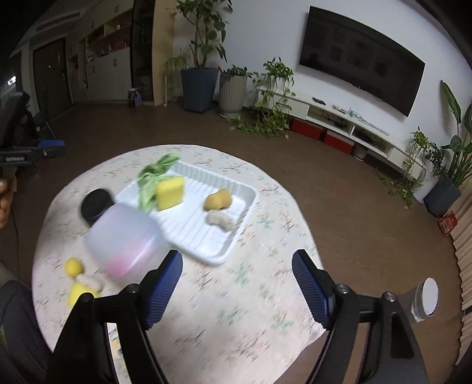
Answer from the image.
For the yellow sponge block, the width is 6 centimeters.
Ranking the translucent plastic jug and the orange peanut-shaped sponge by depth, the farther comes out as the orange peanut-shaped sponge.
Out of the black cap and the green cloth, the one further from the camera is the green cloth.
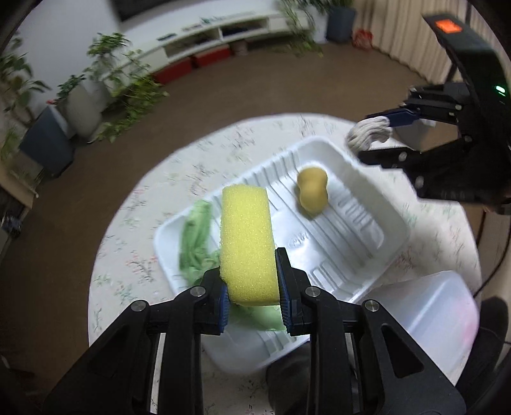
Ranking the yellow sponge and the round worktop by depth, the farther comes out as the round worktop.
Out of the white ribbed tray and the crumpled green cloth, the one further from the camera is the white ribbed tray.
